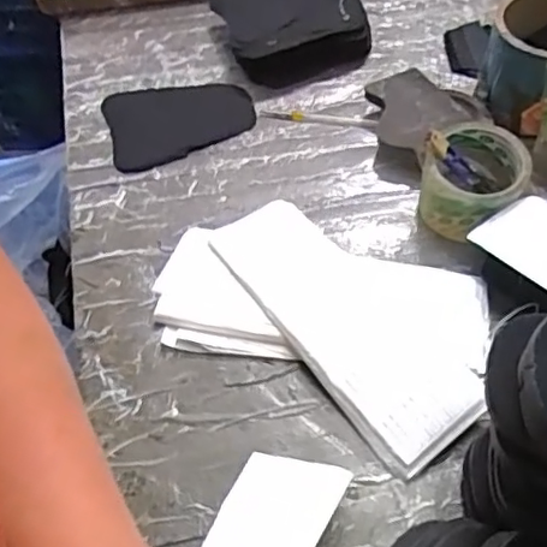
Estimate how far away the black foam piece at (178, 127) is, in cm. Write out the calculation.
Endpoints: (110, 136), (254, 103)
True size ≈ 14.9 cm
Size in the image = √((254 − 110)² + (136 − 103)²) = 148 px
Focal length ≈ 690 px
Distance from the camera = focal length × true size / size in the image = 690 × 14.9 / 148 = 69.5 cm
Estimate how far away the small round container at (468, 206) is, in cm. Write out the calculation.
Endpoints: (463, 122), (463, 242)
True size ≈ 10.7 cm
Size in the image = 242 − 122 = 120 px
Distance from the camera = focal length × true size / size in the image = 690 × 10.7 / 120 = 61.5 cm
